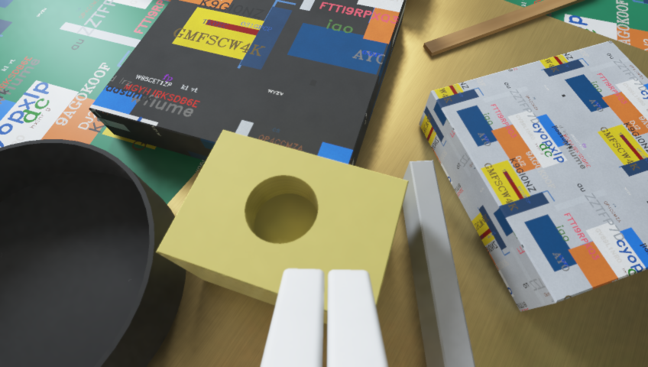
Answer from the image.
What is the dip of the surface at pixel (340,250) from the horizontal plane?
0 degrees
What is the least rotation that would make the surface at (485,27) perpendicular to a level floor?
89 degrees
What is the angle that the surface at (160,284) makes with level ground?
90 degrees
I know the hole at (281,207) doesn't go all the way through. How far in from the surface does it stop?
0.8 inches
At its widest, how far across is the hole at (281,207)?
1.2 inches
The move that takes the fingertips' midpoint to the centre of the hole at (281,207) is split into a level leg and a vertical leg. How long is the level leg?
1.7 inches
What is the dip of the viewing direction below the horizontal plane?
64 degrees
